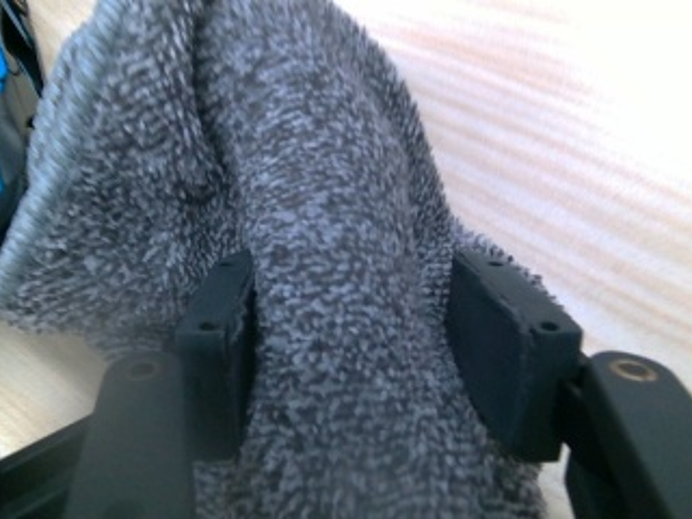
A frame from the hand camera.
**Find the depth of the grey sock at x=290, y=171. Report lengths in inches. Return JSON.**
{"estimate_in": 3.6}

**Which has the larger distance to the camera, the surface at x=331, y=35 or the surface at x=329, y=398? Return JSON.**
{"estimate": "surface at x=331, y=35"}

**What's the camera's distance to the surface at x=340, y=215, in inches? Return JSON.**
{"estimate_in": 3.5}

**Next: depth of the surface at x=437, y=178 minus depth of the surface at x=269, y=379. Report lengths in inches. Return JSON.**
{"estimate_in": 1.9}

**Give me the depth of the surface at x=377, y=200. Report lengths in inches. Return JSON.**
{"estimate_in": 3.6}

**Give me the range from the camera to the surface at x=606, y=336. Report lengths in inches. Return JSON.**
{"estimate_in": 4.8}

